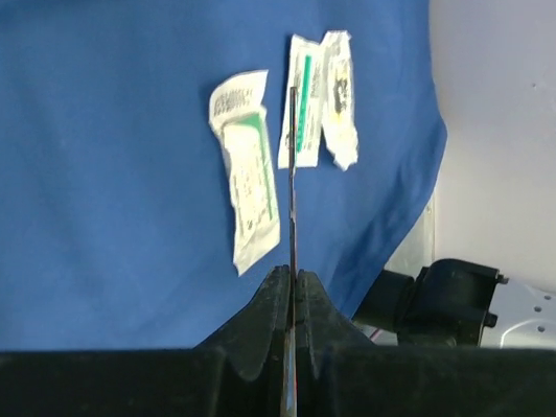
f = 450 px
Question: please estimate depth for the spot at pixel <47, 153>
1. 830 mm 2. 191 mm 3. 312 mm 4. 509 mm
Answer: 2

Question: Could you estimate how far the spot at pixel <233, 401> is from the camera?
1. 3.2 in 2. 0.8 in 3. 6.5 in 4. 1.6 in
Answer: 4

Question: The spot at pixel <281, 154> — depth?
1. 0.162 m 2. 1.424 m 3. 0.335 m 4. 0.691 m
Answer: 3

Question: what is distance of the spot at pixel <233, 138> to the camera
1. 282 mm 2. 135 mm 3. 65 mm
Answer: 1

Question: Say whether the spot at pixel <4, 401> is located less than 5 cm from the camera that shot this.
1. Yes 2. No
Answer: 1

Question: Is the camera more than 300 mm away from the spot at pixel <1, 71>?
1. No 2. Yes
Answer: 1

